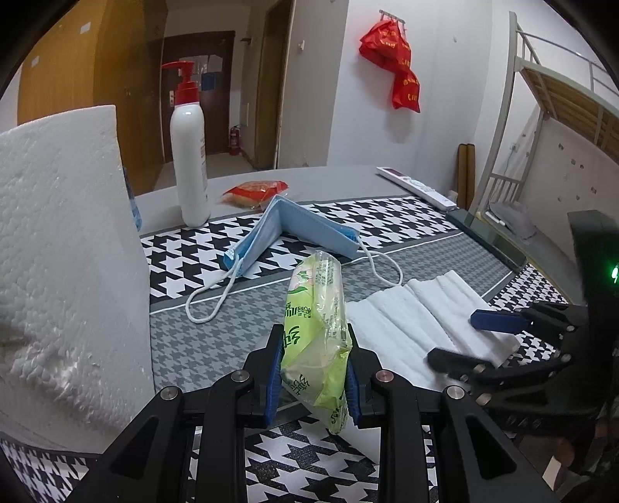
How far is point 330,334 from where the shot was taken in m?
0.099

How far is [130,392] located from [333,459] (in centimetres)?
11.4

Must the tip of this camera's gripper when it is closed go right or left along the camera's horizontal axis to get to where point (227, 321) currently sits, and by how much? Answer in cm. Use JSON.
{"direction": "left", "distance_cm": 6.3}

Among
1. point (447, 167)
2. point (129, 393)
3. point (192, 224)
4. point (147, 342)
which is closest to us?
point (129, 393)

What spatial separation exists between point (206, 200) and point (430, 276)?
267mm

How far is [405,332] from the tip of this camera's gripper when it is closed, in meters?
0.089

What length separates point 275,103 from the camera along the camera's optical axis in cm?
209.8

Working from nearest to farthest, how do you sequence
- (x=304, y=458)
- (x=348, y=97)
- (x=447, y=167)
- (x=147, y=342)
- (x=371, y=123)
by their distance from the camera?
1. (x=304, y=458)
2. (x=147, y=342)
3. (x=348, y=97)
4. (x=371, y=123)
5. (x=447, y=167)

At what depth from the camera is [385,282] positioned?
0.217 meters

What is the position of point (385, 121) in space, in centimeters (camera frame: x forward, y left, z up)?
(121.1, -46.0, 91.1)

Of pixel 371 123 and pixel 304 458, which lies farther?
pixel 371 123

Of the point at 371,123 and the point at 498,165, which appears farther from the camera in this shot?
the point at 498,165

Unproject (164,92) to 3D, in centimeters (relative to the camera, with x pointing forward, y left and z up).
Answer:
(213.0, 202.5, 244.2)

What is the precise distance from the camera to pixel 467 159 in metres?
1.687

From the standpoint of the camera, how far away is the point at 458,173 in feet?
5.807

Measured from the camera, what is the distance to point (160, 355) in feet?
0.450

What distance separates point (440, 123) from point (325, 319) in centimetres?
196.1

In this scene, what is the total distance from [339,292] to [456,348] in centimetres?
12.7

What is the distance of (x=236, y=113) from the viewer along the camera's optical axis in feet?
9.353

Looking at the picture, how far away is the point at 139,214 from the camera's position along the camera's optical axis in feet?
0.848

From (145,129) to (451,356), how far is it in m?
2.756

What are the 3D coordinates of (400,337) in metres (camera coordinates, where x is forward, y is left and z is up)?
(0.171, -0.069, -0.053)

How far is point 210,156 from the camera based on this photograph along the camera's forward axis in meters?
3.010

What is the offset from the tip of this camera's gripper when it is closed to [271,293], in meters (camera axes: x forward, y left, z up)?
(0.064, 0.033, 0.015)

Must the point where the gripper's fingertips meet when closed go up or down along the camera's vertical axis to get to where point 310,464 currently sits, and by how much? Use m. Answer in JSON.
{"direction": "down", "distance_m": 0.073}

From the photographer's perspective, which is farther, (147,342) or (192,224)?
(192,224)

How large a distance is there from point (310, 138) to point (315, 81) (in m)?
0.392
